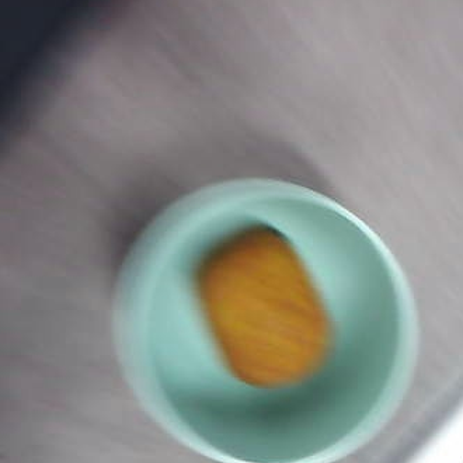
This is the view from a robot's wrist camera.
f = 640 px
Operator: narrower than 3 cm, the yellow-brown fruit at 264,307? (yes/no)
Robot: No.
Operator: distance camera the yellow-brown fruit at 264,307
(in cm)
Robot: 28.2 cm.
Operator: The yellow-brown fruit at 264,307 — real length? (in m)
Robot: 0.073 m.
